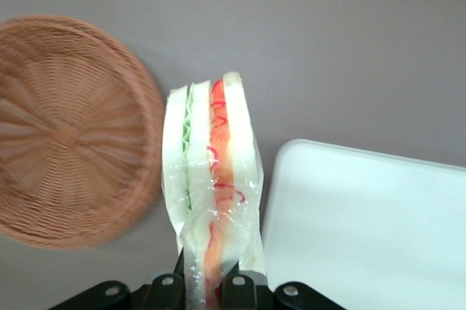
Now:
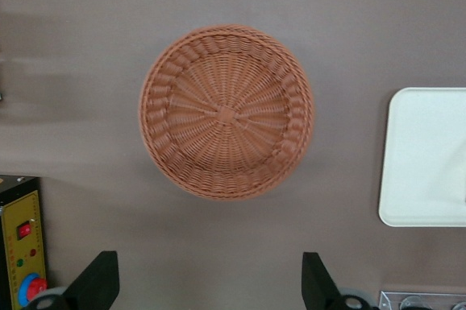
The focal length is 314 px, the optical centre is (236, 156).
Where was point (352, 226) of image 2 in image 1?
hidden
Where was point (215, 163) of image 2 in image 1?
[46, 195]
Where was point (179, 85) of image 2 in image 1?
[9, 86]
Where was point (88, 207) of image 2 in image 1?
out of view
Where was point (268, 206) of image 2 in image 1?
[112, 260]
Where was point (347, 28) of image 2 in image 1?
[234, 52]
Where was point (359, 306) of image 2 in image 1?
on the gripper
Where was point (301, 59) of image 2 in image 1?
[172, 80]
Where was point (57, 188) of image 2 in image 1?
out of view
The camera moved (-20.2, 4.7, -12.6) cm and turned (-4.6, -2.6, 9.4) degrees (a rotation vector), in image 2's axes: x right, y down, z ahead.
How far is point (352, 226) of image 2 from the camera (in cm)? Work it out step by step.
Same point in image 1: hidden, so can't triangulate
Depth ≈ 61.6 cm
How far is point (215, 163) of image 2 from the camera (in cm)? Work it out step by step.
Same point in image 1: (46, 195)
Lens distortion: small
Corrected for the turn = (46, 195) rotated by (4.6, 2.6, -9.4) degrees = (73, 197)
Parallax in x = 73 − 215 = -142 px
Pixels from centre = 73 − 236 = -163 px
Depth = (focal length × move right − pixels from centre × move ahead) / parallax = (314 × (-20.2) − (-163) × (-12.6)) / (-142) = (-6342.8 − 2053.8) / (-142) = -8396.6 / (-142) = 59.1 cm
